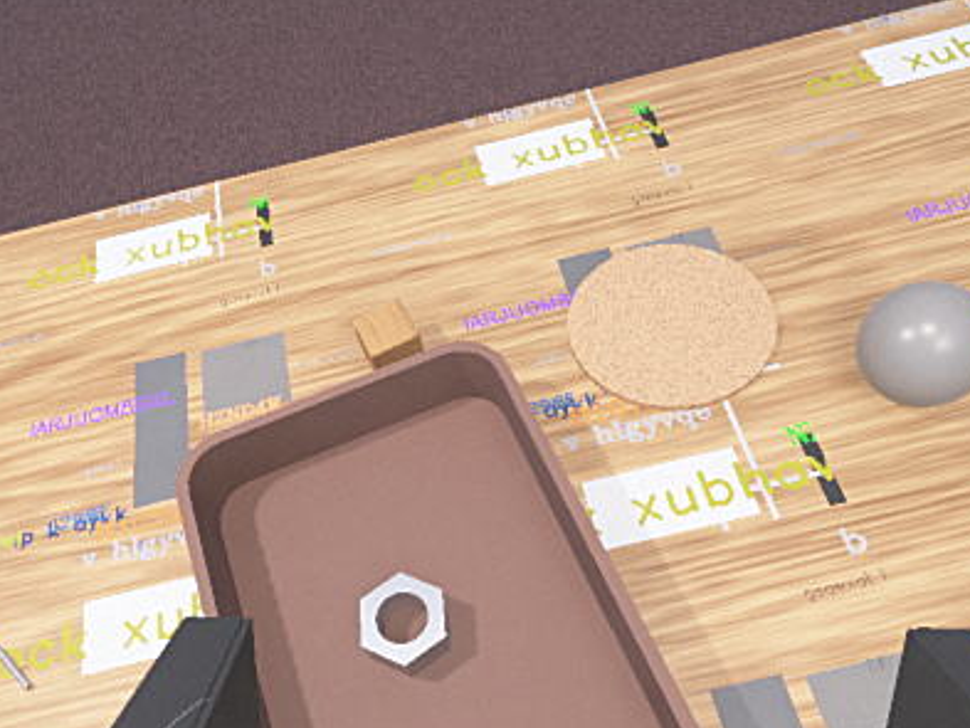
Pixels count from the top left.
Q1. Side of the coaster @ (672, 326) with respect to the end effector: left or right?
A1. right

Q2. Side of the block @ (388, 334) with respect to the end effector: left or right?
A2. left

Q3. Side of the ball @ (926, 344) with respect to the end effector: left or right?
A3. right

